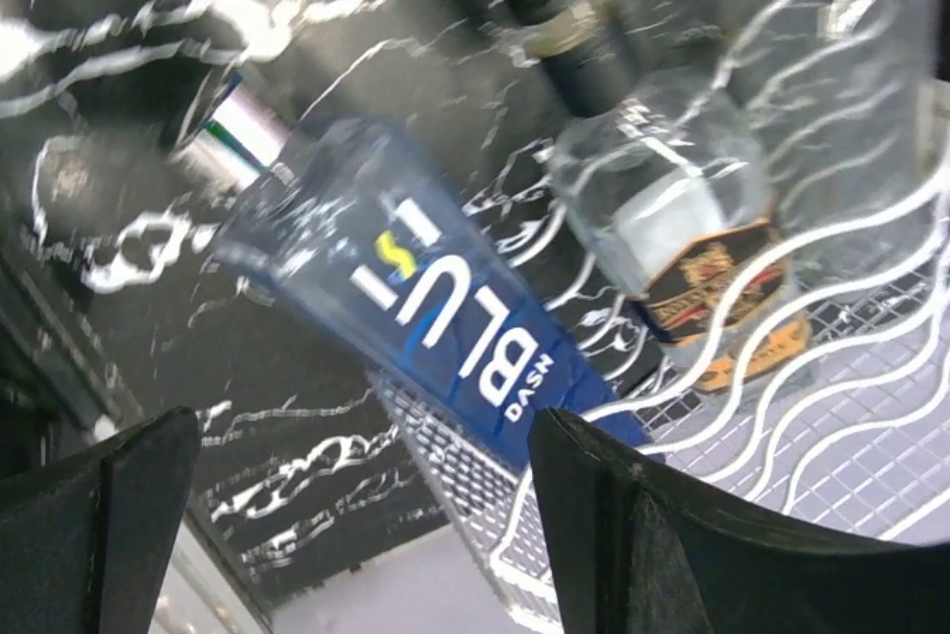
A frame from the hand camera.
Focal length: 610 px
Is the blue bottle @ [347, 232] beyond where the jaws end up after a 2.8 centimetres advance along their pointing direction? Write 1 for yes and 0 for no.
1
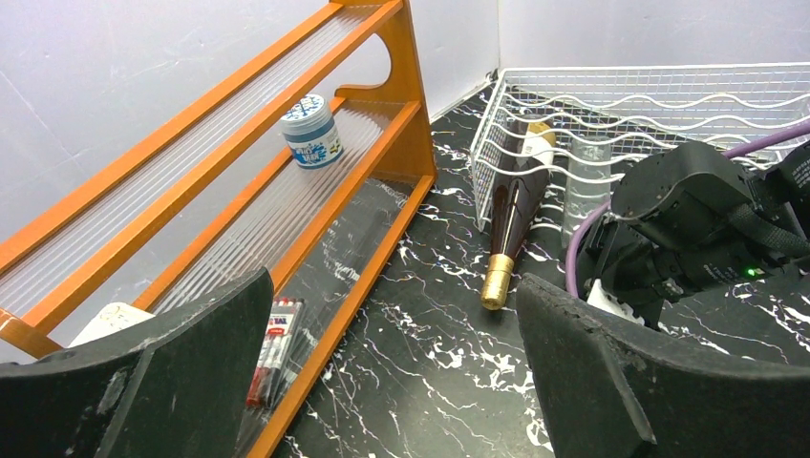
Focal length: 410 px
Is the dark wine bottle @ [519, 191] beyond where the jaws end up after a 64 centimetres advance along their pointing direction? Write 1 for yes and 0 for no.
0
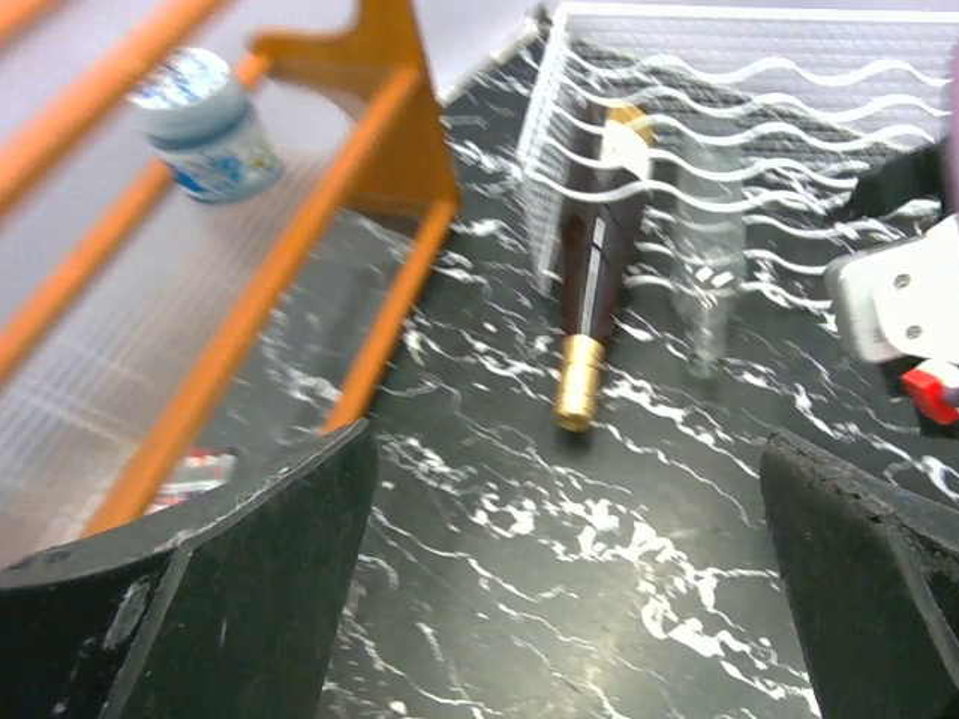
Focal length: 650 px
Is the gold foil cap @ [583, 351] beyond where the jaws end up after a 40 centimetres advance along their pointing direction? Write 1 for yes and 0 for no.
0
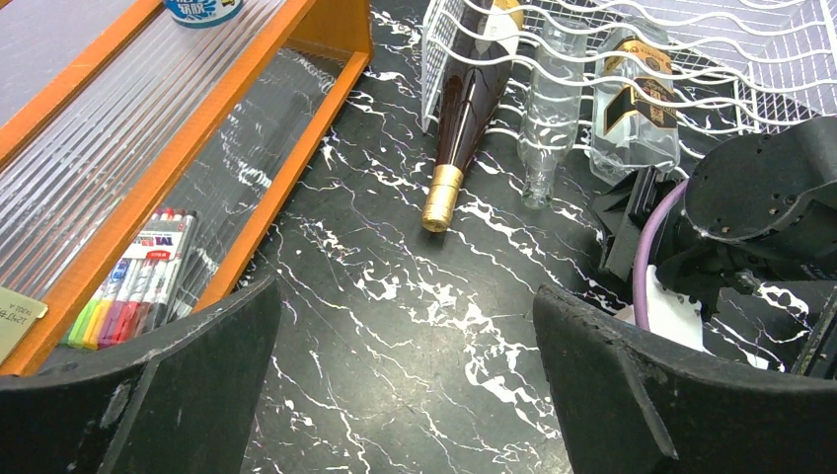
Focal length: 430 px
Is the dark wine bottle @ [472, 83] beyond where the jaws end up after a 47 centimetres advance along their pointing direction? Write 1 for yes and 0 for no.
0
